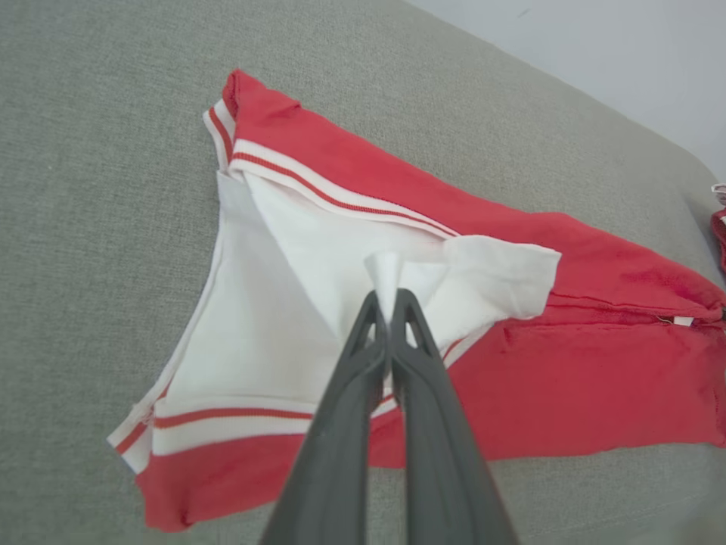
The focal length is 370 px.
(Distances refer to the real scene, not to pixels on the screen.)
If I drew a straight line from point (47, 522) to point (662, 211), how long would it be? 50 cm
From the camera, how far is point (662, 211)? 36 cm
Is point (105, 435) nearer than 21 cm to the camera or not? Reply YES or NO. YES
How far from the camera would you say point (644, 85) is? 61 cm
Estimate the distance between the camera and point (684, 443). 25 cm
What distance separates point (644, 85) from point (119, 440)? 85 cm
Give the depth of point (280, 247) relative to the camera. 16 cm
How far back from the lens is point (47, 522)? 12 cm
